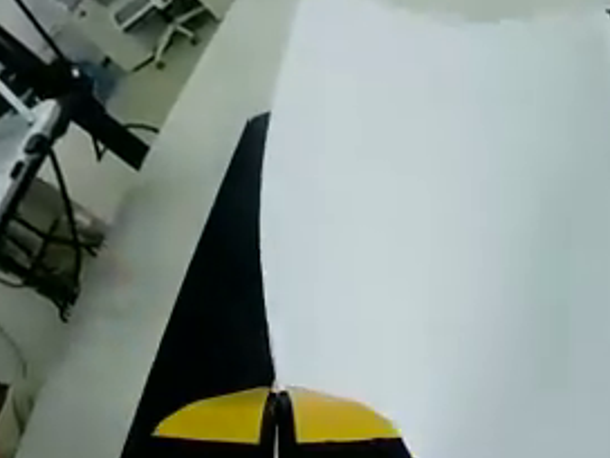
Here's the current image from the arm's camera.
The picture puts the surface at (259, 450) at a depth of 0.086m.
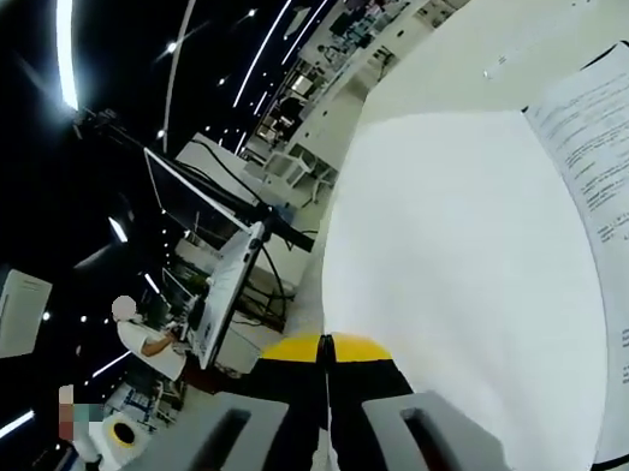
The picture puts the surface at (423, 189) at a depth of 0.291m.
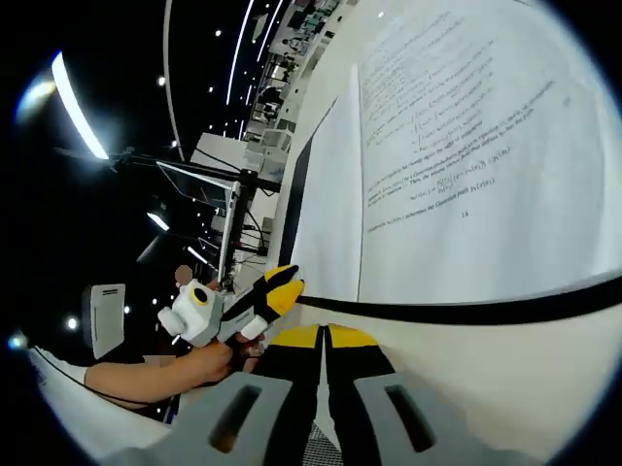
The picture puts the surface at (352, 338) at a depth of 0.091m.
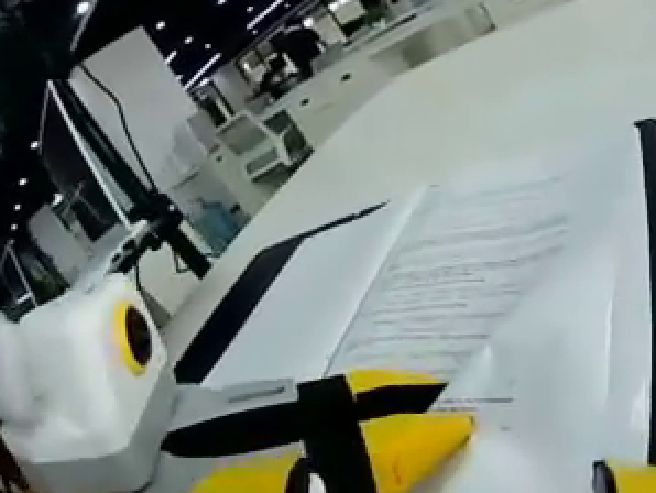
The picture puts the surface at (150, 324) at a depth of 0.182m.
